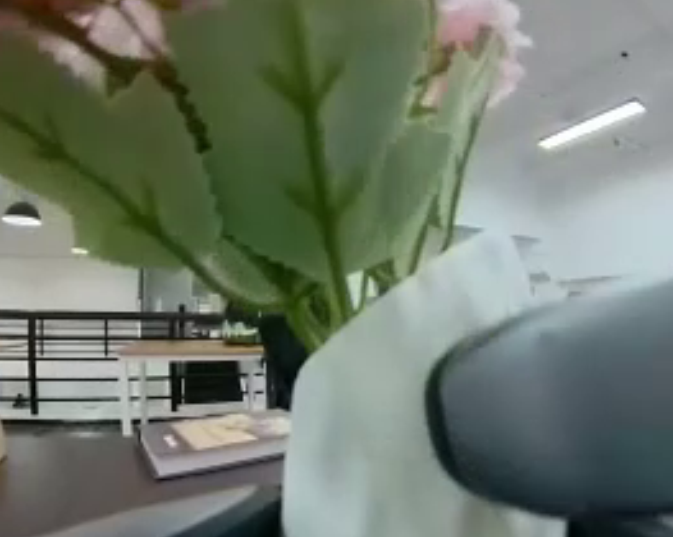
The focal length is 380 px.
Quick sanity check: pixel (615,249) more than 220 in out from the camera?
no
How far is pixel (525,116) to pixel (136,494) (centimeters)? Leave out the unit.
475.6
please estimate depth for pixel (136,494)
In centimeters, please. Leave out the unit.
36.9
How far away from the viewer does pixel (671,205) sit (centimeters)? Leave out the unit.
335.5
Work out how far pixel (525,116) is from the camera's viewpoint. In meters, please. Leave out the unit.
3.964
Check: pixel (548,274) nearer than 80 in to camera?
no
